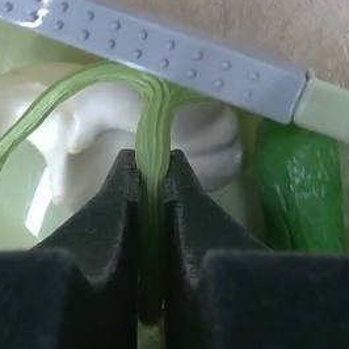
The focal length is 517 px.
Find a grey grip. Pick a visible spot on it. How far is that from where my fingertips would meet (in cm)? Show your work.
Where the fingertips would meet: pixel (153, 162), depth ≈ 15.0 cm
Grey grip: pixel (135, 42), depth ≈ 11.2 cm
Ahead = object depth - fingertip depth = 11.2 - 15.0 = -3.8 cm
Right of the fingertips ≈ -0.3 cm
Down from the fingertips ≈ -3.0 cm
Distance = √(ahead² + right² + down²) = √((-3.8)² + (-0.3)² + (-3.0)²) = 4.9 cm
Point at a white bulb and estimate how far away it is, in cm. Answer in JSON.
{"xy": [83, 121], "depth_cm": 16.1}
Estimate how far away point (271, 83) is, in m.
0.108
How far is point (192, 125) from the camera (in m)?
0.166
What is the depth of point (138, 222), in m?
0.102
